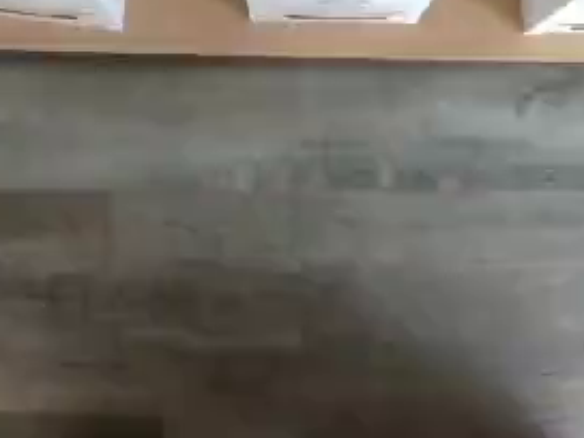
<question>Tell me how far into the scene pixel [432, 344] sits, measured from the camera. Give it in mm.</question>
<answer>1002 mm</answer>
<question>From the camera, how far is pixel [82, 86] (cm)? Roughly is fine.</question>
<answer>101 cm</answer>
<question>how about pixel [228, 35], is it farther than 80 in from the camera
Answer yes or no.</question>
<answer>No</answer>
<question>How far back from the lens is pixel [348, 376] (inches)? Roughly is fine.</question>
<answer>39 in</answer>
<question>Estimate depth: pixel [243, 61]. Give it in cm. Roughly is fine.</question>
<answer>101 cm</answer>
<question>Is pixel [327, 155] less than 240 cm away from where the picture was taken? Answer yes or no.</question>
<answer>Yes</answer>
